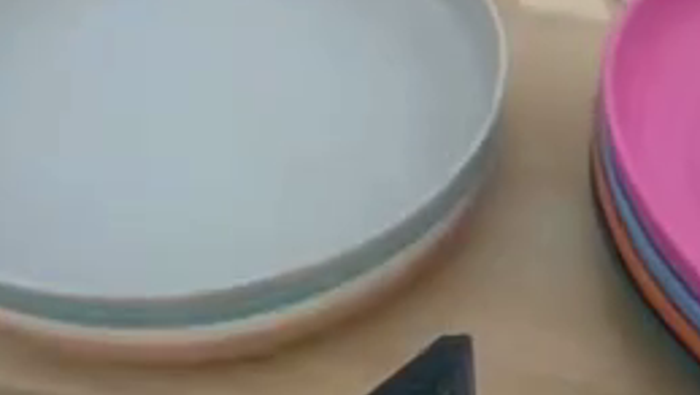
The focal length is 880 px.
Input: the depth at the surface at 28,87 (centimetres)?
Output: 32.6
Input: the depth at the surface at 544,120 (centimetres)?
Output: 31.5
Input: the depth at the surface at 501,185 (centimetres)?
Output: 29.4
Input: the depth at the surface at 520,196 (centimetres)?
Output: 29.1
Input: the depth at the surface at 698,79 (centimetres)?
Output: 27.3
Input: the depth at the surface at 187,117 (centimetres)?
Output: 32.2
